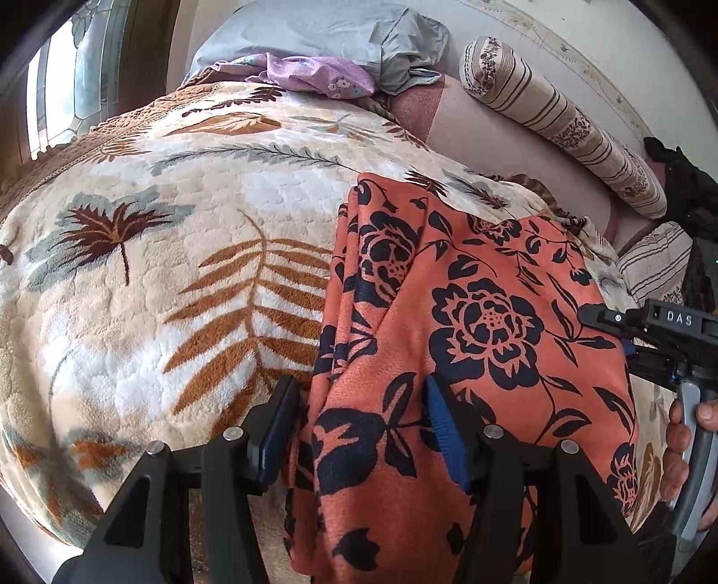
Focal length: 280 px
Q1. Determine whether the surface at 219,513 is located at a distance greater than 2 centimeters from the camera.
A) No B) Yes
A1. B

Q2. Estimate the camera's range to the surface at 478,90.
A) 41.0 centimeters B) 79.7 centimeters
A2. A

Q3. the camera and the surface at 467,334 more than 30 centimeters apart?
A) No B) Yes
A3. A

Q4. For the surface at 232,394 and the surface at 290,167, whose distance to the camera is larger?
A) the surface at 290,167 B) the surface at 232,394
A4. A

